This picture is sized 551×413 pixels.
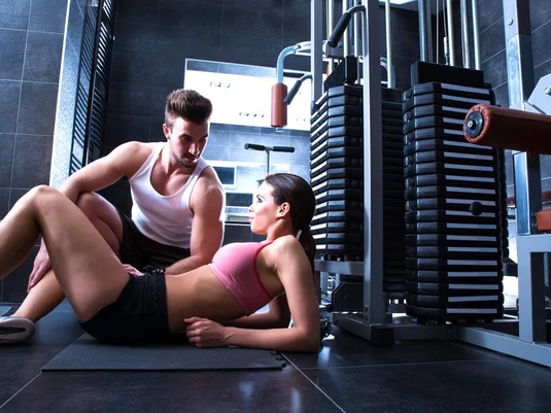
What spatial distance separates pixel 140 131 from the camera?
4.48m

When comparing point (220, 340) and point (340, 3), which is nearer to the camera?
point (220, 340)

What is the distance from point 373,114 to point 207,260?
88 cm

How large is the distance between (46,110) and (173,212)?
1.96 m

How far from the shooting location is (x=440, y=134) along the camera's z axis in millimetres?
1713

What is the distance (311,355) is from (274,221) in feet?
1.47

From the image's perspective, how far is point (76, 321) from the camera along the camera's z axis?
6.63 ft

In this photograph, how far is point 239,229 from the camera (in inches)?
166

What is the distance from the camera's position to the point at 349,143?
1.98 metres

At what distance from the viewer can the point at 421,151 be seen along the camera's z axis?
68.5 inches

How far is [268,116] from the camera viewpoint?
15.9ft

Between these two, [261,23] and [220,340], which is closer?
[220,340]

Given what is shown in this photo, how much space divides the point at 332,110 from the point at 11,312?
6.86 ft

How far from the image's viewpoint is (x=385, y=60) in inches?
116

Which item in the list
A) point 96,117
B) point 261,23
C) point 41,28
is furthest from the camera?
point 261,23

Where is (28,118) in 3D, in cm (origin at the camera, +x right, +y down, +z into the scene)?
(-182, -64, 315)

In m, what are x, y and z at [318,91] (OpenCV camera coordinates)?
(0.25, -0.66, 2.48)

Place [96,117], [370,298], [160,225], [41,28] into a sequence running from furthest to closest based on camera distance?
1. [96,117]
2. [41,28]
3. [160,225]
4. [370,298]

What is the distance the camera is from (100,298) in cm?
122

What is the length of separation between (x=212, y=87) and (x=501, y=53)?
308cm

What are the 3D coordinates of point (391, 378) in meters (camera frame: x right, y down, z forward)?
(0.30, 0.45, 1.13)

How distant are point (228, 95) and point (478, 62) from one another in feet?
9.83

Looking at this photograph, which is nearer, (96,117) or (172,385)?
(172,385)
